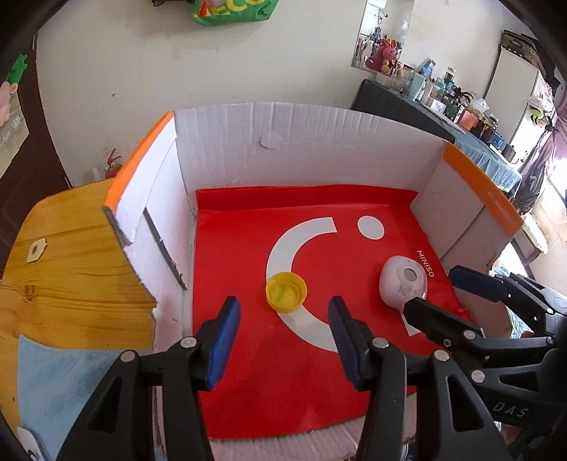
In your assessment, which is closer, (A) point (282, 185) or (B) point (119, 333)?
(B) point (119, 333)

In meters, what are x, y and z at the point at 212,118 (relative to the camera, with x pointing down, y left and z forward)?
(-0.098, 0.055, 0.139)

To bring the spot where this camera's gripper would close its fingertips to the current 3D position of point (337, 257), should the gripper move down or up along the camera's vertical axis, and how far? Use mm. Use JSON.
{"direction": "up", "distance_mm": 24}

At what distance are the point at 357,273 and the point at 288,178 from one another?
0.357ft

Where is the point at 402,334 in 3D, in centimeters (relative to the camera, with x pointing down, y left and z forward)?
(7.4, -9.9, 15.2)

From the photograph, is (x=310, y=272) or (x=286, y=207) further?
(x=286, y=207)

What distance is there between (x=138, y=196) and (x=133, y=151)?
1.02 inches

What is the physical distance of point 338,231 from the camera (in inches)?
8.44

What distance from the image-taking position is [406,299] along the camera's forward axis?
15.1 cm

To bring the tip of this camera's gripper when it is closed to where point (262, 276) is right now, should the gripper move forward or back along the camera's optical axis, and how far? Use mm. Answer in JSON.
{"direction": "forward", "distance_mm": 45}

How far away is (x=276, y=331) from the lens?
149 millimetres

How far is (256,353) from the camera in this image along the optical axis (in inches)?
5.40

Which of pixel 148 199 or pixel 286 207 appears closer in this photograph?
pixel 148 199

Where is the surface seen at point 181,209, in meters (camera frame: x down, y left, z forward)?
(-0.030, 0.085, 0.165)

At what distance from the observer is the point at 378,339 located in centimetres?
7.7

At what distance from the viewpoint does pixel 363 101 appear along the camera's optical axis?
92.5 cm

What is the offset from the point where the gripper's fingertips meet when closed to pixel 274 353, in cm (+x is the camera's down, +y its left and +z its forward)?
(4.0, 0.7, 0.7)

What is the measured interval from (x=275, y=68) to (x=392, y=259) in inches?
42.14

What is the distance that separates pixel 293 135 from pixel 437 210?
0.613 ft

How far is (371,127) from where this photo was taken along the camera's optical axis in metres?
0.169

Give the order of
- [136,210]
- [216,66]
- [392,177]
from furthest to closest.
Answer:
1. [216,66]
2. [392,177]
3. [136,210]

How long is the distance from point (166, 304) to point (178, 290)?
0.031 metres

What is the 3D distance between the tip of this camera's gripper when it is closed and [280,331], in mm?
33

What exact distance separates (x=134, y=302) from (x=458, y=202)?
0.334m

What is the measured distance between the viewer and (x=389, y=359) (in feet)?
0.212

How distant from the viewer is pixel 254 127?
15.5cm

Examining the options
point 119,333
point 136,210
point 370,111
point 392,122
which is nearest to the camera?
point 136,210
